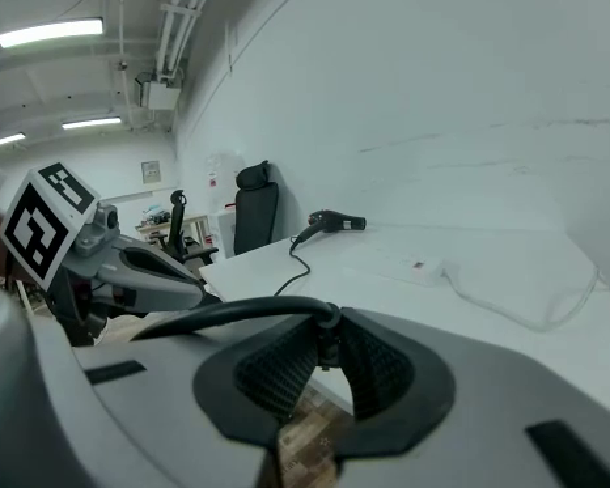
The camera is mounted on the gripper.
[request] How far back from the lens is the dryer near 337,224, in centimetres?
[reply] It's about 72.4 cm away.
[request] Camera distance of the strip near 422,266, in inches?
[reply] Approximately 12.5 in.
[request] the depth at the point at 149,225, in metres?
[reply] 2.462 m.
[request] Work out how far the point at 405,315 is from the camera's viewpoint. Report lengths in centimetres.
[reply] Estimated at 25.4 cm.
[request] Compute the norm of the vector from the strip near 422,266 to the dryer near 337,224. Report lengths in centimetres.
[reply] It comes to 43.2 cm.
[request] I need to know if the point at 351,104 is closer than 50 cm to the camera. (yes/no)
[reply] no
